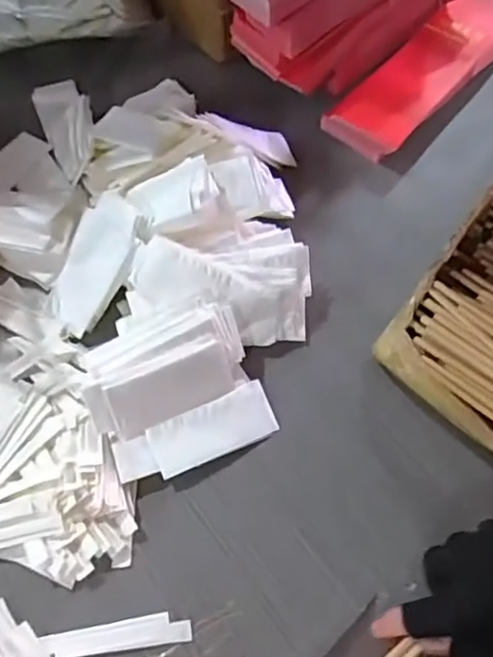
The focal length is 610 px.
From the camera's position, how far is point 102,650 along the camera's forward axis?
419 millimetres

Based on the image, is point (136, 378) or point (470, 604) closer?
point (470, 604)

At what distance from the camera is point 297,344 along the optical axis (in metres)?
0.526

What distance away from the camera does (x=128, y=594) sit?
1.427ft

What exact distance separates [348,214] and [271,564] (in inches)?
12.92

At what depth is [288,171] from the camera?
2.020 feet

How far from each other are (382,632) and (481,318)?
23.7 cm

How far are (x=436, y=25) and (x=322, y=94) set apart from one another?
0.158 metres

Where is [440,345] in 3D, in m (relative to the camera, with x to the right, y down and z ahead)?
(0.148, 0.013, 0.463)

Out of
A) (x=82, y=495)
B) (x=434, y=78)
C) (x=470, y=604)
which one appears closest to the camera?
(x=470, y=604)

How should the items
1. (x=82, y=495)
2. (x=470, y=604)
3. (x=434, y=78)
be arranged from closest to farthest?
(x=470, y=604)
(x=82, y=495)
(x=434, y=78)

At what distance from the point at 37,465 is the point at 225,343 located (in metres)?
0.168

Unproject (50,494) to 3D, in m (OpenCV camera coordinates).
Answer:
(-0.140, 0.118, 0.440)

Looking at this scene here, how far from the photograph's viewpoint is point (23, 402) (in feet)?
1.598

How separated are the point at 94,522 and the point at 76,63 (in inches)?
20.47

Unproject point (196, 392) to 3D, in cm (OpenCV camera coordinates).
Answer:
(-3.8, 4.9, 47.2)

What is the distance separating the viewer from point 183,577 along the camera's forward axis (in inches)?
17.33

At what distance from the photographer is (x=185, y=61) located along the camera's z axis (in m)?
0.705

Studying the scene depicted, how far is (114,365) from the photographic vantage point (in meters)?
0.463

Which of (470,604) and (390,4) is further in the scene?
(390,4)

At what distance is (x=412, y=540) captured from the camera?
446 mm

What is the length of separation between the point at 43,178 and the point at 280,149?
23.9 centimetres

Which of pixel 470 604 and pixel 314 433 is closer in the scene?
pixel 470 604
